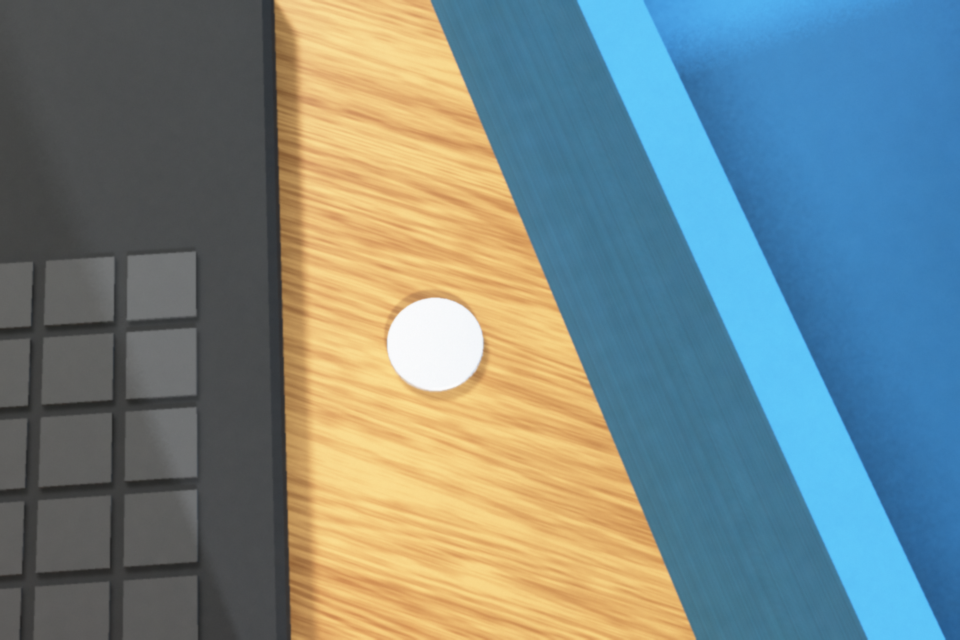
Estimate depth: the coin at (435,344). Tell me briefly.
The depth of the coin at (435,344) is 13.2 inches.
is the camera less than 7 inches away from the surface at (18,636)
no
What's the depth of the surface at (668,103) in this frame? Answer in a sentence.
The surface at (668,103) lies at roughly 8.8 inches from the camera.
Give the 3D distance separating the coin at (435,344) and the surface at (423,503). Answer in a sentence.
A straight line from the coin at (435,344) to the surface at (423,503) would be 1.5 inches long.
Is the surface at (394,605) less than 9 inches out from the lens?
no
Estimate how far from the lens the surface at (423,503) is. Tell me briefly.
The camera depth at the surface at (423,503) is 12.8 inches.
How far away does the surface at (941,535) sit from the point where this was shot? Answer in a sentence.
Seen from the camera, the surface at (941,535) lies at a depth of 12.6 inches.
